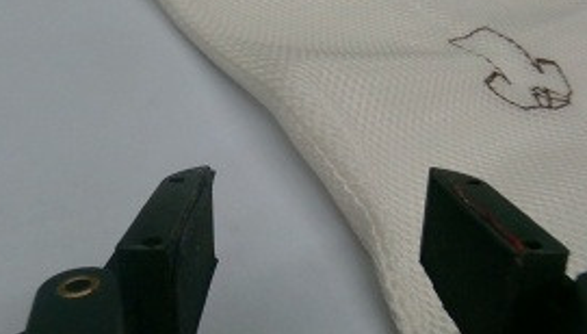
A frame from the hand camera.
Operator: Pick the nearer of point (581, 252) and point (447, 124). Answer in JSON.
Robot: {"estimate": "point (581, 252)"}
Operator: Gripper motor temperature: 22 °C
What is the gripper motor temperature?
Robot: 22 °C
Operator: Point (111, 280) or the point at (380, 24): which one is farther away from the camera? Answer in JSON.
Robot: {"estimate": "point at (380, 24)"}
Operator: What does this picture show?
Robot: Two dark gripper fingers are above a pale grey surface with a white textured cloth that has a dark stitched outline on it.
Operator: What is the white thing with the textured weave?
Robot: A piece of fabric
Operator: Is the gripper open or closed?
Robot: The gripper is open.
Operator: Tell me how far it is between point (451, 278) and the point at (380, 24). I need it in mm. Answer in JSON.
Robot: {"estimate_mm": 214}
